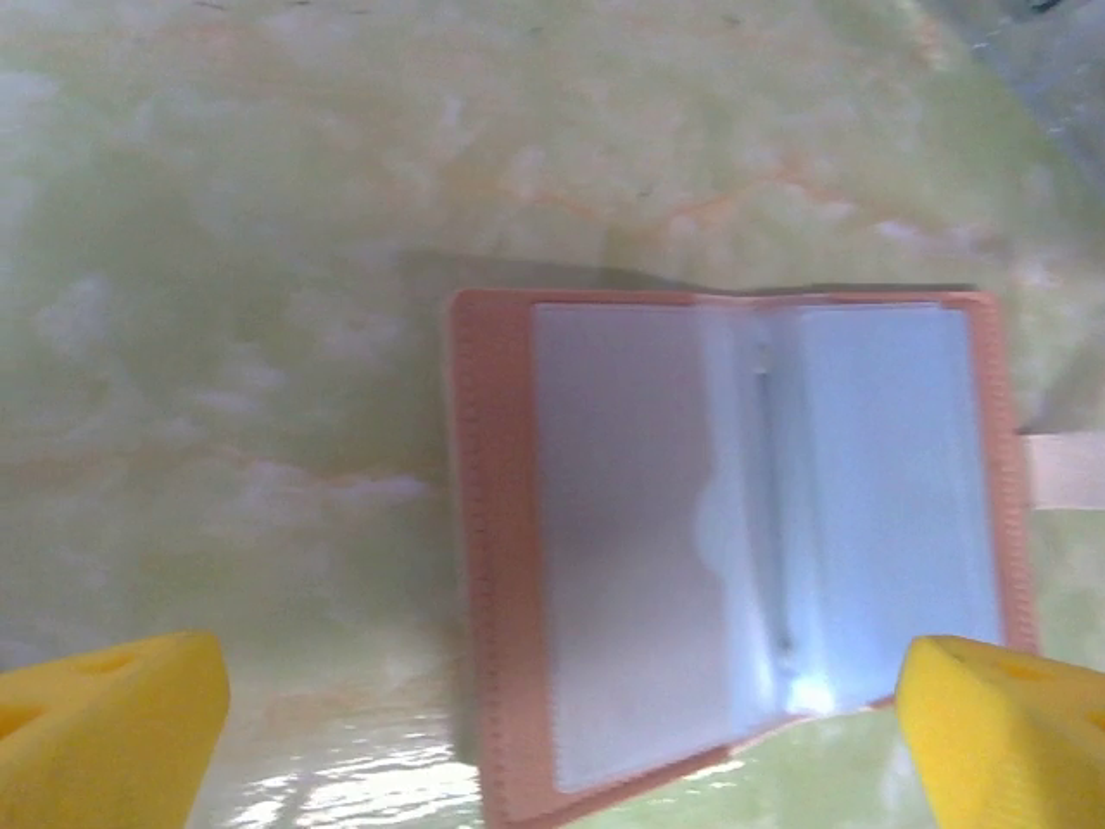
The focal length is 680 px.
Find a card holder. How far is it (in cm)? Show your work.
Position in the image: (727, 496)
Opposite edges: (725, 298), (760, 735)
Apparent span = √((760 - 725)² + (735 - 298)²) = 438 px
True span ≈ 10.1 cm
Distance = focal length · true span / apparent span = 680 · 10.1 / 438 = 15.7 cm
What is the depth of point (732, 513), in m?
0.15
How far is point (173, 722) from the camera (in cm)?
8.2
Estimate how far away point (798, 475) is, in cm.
16.0
